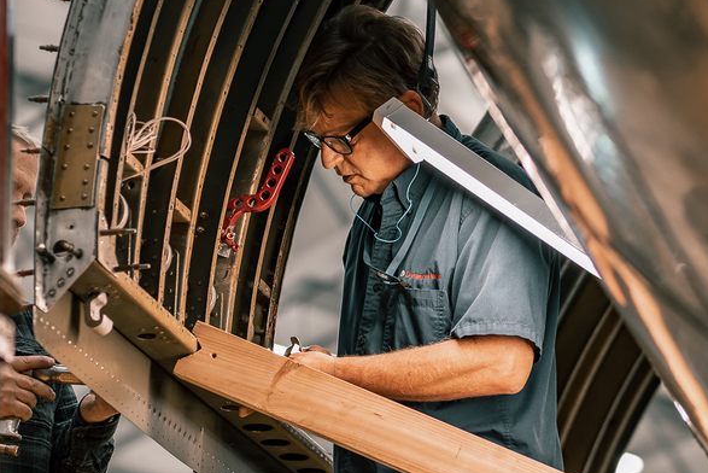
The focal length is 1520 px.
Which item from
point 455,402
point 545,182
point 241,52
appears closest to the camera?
point 545,182

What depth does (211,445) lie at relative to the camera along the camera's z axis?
227 inches

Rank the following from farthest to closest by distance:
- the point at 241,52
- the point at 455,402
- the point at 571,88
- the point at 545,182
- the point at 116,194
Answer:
the point at 241,52 → the point at 116,194 → the point at 455,402 → the point at 545,182 → the point at 571,88

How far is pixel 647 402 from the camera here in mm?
8685

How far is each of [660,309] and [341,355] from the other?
276 cm

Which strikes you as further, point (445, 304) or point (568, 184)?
point (445, 304)

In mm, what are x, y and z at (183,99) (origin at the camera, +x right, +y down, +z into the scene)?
(-659, -531, 5904)

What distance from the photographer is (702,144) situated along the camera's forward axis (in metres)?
1.48

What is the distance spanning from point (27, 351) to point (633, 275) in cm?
373

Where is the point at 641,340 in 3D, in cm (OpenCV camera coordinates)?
(42, 15, 223)

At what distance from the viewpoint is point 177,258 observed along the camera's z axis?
19.2ft

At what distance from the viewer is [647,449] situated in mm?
20973

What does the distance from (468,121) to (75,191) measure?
1421 centimetres

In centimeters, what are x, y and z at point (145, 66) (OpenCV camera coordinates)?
(-77, -62, 559)

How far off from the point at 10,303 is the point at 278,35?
415cm

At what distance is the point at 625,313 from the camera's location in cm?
219

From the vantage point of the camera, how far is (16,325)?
5.29m

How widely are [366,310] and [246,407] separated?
0.76 m

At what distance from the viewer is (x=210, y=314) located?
6.06m

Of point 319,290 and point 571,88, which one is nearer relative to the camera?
point 571,88

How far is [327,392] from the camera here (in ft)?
14.2

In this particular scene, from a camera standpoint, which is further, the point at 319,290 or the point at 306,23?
the point at 319,290

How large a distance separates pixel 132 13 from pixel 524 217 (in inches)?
64.3
